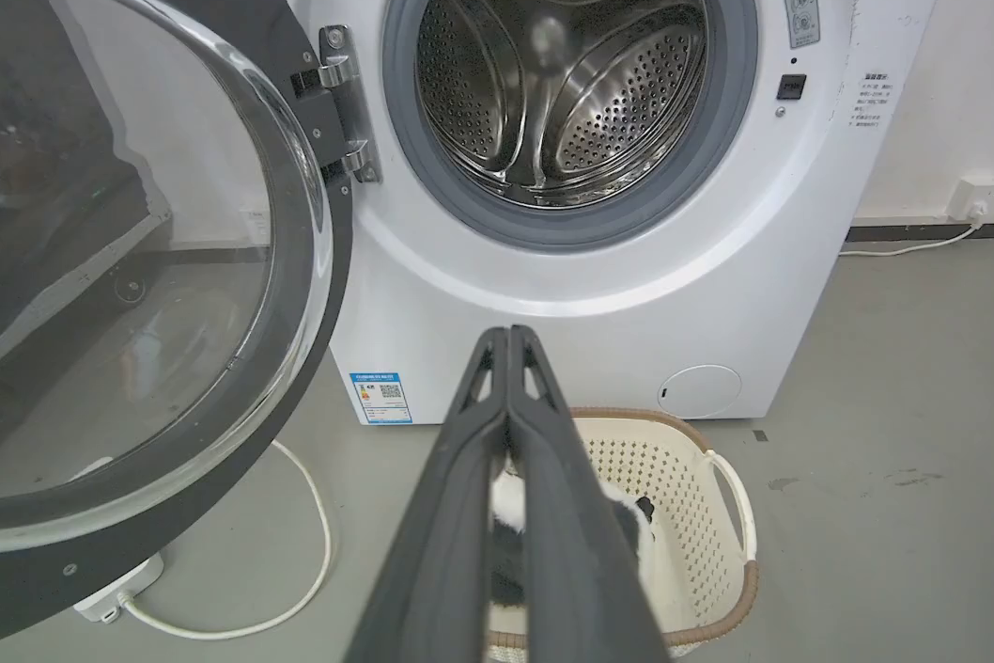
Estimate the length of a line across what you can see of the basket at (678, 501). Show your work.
Actual span ≈ 23.1 cm
Edges: (641, 410), (731, 629)
Span in pixels = √((731 - 641)² + (629 - 410)²) = 237 px
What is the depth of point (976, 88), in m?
0.867
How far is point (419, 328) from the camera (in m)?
0.573
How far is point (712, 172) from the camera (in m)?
0.469
